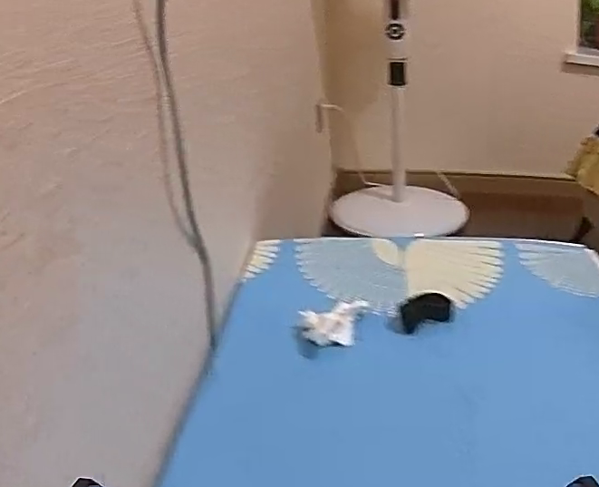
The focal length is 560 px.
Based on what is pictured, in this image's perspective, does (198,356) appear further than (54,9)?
Yes

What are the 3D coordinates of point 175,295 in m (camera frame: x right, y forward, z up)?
(-0.111, 0.489, -0.044)

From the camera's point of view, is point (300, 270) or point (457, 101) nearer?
point (300, 270)

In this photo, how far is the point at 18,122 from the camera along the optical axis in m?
0.269

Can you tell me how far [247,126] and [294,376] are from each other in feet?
1.199

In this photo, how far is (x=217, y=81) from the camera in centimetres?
60.2

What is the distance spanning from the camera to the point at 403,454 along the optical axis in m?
0.426

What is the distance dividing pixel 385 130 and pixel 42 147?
5.056 feet

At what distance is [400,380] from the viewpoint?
0.511m

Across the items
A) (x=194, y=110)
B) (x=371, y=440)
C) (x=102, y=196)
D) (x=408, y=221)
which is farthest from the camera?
(x=408, y=221)

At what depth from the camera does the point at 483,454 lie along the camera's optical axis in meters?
0.415

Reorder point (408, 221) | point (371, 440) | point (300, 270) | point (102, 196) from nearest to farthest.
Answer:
point (102, 196) < point (371, 440) < point (300, 270) < point (408, 221)

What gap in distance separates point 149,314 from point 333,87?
1.392 m

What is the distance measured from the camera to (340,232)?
1.598m

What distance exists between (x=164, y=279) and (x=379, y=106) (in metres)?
1.375

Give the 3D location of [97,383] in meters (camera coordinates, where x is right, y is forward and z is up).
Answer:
(-0.136, 0.346, -0.089)

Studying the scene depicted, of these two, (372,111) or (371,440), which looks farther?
(372,111)

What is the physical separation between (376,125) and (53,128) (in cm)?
152.2

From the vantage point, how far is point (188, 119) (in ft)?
1.709

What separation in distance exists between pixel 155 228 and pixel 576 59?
158.6 cm

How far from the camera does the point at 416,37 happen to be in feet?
5.252

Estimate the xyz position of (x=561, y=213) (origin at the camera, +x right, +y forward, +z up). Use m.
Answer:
(0.829, 1.646, 0.115)

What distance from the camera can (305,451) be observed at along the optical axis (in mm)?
438
